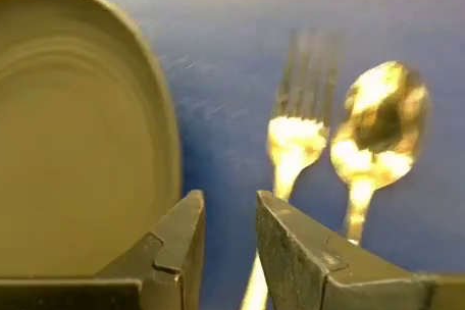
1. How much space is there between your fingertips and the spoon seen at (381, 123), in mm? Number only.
90
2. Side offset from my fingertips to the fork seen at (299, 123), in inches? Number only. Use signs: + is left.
-1.4
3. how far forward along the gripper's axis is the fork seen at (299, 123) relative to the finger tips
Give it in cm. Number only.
6.9
